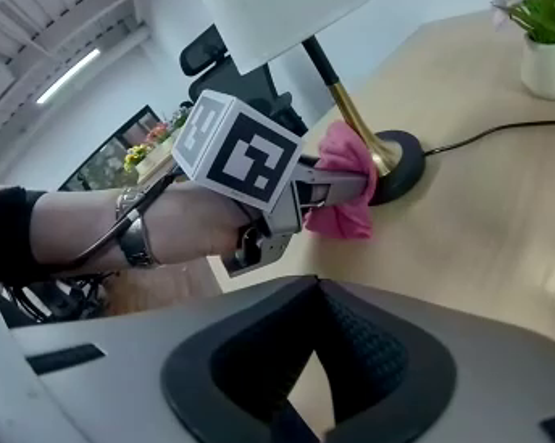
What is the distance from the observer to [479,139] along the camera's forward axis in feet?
0.751

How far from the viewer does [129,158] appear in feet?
4.502

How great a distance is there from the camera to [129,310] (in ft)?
6.927

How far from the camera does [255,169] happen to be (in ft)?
0.561

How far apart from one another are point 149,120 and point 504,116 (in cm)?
410.6

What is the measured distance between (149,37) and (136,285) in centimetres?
337.7

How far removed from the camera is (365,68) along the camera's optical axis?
3.167 feet

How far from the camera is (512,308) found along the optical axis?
139 mm

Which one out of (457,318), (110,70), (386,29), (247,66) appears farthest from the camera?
(110,70)

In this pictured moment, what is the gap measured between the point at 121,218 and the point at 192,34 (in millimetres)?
2676

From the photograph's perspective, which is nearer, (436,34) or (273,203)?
(273,203)

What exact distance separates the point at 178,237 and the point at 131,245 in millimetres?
39

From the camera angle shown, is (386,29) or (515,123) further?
(386,29)

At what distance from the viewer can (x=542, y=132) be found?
169 millimetres

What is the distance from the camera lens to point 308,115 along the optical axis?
1.648 meters

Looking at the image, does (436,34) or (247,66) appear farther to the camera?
(436,34)

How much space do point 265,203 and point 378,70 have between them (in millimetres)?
595

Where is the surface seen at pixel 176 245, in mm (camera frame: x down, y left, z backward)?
(21, 82, -200)

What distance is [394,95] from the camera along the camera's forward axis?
408mm

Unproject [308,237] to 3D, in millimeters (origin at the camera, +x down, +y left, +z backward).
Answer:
(22, -42, -331)

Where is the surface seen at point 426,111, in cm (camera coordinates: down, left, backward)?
(-17.3, -24.6, -32.1)

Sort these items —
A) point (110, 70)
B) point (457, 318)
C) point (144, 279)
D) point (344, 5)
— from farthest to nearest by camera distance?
1. point (110, 70)
2. point (144, 279)
3. point (344, 5)
4. point (457, 318)

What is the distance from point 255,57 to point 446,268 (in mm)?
249
